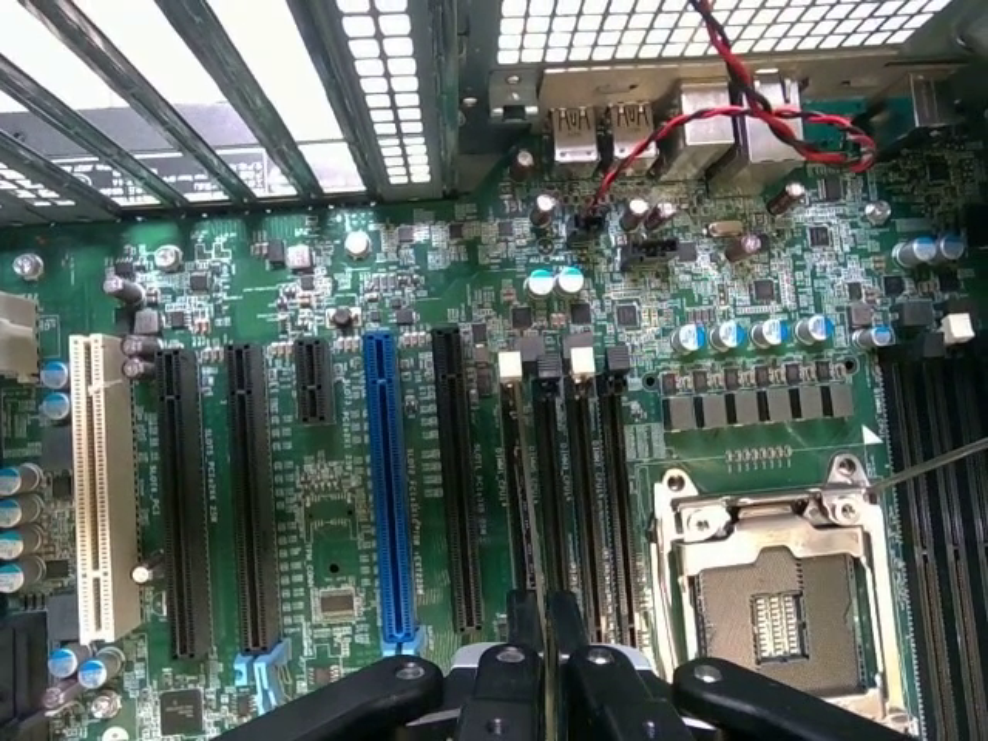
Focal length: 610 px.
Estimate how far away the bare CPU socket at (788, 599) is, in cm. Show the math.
True size ~ 7.7 cm
Opposite edges: (656, 612), (891, 590)
Size in the image = sqrt((891 - 656)**2 + (612 - 590)**2) = 236 px
Distance = focal length * true size / size in the image = 610 * 7.7 / 236 = 19.9 cm
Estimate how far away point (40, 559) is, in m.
0.178
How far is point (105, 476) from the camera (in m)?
0.169
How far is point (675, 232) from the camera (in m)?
0.197
